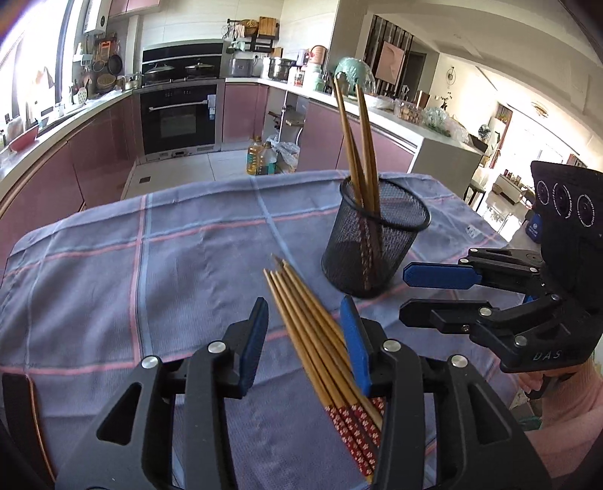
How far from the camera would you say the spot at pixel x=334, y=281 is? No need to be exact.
The depth is 24 cm.

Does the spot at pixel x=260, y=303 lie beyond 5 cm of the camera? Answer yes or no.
yes

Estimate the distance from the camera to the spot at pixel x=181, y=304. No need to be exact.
Close to 18 cm.

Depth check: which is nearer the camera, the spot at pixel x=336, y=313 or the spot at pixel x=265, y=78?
the spot at pixel x=336, y=313

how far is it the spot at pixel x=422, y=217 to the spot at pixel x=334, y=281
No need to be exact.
I get 11 cm.

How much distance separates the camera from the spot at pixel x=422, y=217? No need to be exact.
Roughly 20 cm from the viewpoint.

